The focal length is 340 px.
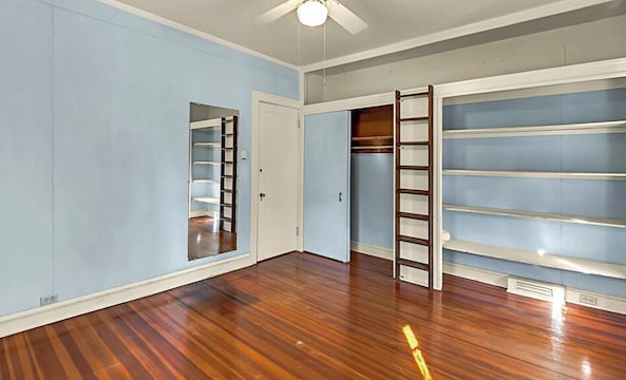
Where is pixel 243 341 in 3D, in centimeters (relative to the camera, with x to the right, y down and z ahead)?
(-54, 117, 263)

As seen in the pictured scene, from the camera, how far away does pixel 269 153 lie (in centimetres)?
477

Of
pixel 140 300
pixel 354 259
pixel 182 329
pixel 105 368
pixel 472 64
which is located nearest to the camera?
pixel 105 368

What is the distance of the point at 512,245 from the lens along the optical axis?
385 centimetres

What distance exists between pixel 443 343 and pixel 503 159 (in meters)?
2.28

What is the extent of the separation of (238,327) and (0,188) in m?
2.13

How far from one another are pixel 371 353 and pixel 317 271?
1.86 m

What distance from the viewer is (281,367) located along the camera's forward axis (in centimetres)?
230

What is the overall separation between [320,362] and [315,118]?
11.3 feet

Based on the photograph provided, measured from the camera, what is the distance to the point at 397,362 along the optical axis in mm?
2379

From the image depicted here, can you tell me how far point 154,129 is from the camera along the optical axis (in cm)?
350

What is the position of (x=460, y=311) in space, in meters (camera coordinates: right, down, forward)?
(1.39, 1.15, 3.21)

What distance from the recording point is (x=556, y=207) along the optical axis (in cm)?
355

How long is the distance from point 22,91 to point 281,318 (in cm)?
280

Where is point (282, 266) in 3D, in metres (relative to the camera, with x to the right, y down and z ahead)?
(-0.40, 1.01, 4.50)

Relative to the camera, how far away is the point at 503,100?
3830mm

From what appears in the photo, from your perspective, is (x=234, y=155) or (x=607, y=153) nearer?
(x=607, y=153)

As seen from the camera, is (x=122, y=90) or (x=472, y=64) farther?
(x=472, y=64)

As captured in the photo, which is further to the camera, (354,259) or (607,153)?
(354,259)

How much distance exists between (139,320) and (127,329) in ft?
0.57

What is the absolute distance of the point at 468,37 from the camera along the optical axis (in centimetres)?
381

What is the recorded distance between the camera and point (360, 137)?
5.04m

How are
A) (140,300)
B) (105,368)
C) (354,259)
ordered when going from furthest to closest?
1. (354,259)
2. (140,300)
3. (105,368)
